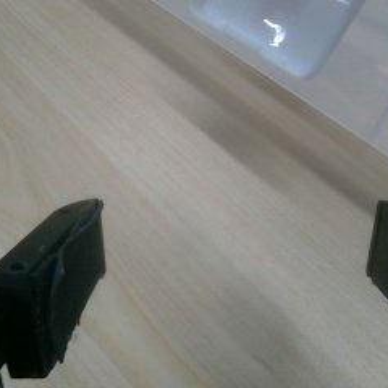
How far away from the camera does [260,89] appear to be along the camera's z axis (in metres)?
0.206

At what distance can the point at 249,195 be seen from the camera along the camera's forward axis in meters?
0.174

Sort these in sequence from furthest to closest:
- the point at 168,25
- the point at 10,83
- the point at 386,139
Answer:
the point at 168,25, the point at 10,83, the point at 386,139

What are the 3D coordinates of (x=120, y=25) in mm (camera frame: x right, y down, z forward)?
(-50, -114, 238)

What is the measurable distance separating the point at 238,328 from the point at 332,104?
5.33 inches

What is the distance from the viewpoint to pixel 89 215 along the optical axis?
8.9 centimetres

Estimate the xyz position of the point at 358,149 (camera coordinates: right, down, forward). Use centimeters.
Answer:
(8.8, -2.4, 18.4)

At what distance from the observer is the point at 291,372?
0.446 feet

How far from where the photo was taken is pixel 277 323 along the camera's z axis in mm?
145

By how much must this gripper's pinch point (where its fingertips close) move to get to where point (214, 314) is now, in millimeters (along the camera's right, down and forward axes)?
(-3, 44, 35)

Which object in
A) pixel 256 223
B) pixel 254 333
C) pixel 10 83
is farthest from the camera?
pixel 10 83

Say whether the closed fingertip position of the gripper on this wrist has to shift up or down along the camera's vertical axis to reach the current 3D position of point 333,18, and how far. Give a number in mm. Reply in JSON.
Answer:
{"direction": "up", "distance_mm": 72}

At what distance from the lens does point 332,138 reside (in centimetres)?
18.8

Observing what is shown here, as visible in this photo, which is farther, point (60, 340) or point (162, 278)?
point (162, 278)

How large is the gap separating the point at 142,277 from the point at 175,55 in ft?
0.464

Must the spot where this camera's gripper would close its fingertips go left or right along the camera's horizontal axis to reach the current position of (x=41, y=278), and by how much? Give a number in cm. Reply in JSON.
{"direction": "left", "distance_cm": 4.0}

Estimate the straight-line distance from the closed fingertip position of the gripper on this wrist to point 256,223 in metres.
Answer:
0.058

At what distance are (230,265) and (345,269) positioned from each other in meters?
0.051

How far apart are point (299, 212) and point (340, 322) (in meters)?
0.052

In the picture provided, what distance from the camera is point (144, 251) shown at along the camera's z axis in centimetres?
16.2

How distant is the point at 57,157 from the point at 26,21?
0.395 feet

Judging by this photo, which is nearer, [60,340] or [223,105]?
[60,340]

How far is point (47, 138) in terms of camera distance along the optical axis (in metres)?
0.195

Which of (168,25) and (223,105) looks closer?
(223,105)

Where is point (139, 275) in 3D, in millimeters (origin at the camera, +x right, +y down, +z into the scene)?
(-24, 36, 156)

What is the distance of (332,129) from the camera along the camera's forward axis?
0.191 m

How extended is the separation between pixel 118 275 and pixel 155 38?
0.158m
